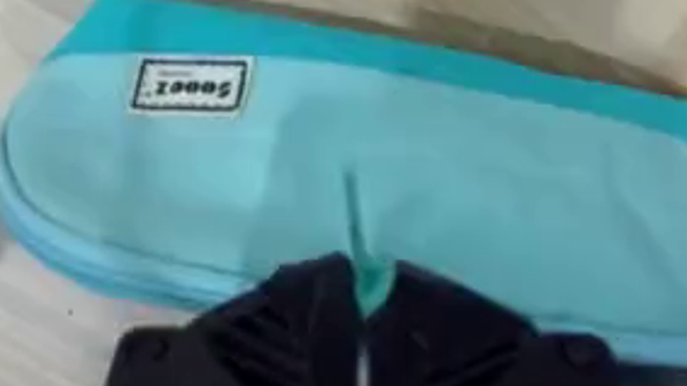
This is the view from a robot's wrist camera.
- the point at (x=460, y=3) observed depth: 28.1 cm
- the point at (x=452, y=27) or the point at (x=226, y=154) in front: the point at (x=226, y=154)
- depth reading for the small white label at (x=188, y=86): 25.4 cm
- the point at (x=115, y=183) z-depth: 23.2 cm
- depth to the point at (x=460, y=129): 23.3 cm
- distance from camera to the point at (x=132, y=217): 22.5 cm
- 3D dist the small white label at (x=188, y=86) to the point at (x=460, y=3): 9.0 cm
